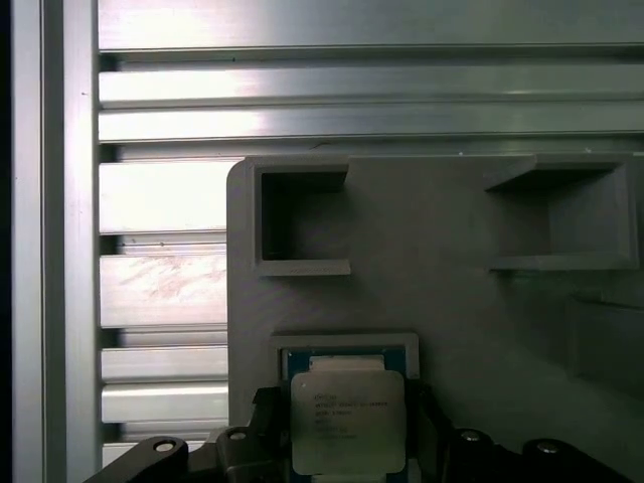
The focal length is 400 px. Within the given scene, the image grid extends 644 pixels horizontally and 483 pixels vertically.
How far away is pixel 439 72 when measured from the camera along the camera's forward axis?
6.95 inches

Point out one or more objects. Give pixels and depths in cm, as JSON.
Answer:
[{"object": "cpu", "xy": [347, 417], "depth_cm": 14.4}]

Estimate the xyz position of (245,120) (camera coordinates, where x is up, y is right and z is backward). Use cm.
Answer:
(5.5, -3.3, -17.4)

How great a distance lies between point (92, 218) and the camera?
0.171 metres

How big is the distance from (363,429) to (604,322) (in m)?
0.099

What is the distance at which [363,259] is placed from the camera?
16.6 cm

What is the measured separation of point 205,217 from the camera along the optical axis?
172 millimetres

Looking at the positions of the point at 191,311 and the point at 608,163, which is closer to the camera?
the point at 608,163

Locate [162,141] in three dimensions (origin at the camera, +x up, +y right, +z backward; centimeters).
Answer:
(4.6, -6.9, -17.4)

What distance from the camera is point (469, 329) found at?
0.165 m

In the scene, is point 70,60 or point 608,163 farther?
point 70,60

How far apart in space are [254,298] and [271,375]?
32 millimetres

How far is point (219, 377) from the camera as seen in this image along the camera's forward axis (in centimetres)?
16.9

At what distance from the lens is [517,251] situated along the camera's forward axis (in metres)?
0.166

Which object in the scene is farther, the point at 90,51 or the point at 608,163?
the point at 90,51

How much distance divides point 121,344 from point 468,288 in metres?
0.150

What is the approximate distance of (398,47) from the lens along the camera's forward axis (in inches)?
6.93

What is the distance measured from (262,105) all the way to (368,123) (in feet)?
0.156
